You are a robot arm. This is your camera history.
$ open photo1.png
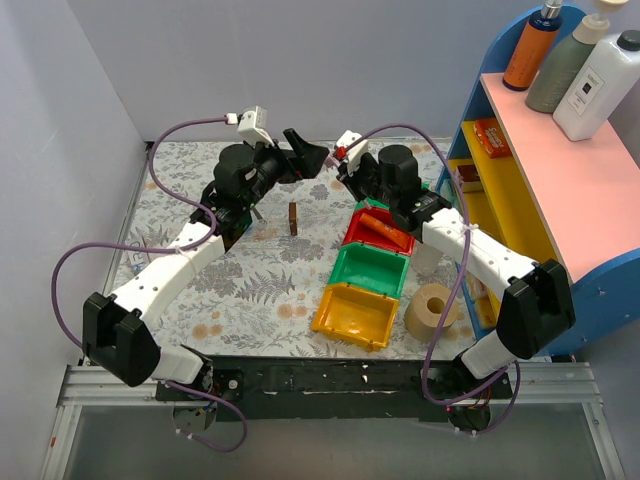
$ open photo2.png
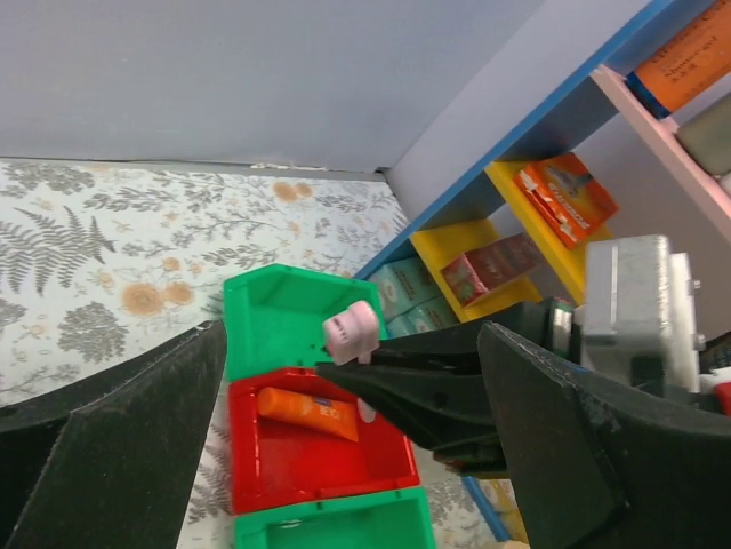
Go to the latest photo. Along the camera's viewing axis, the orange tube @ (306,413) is 0.46m out.
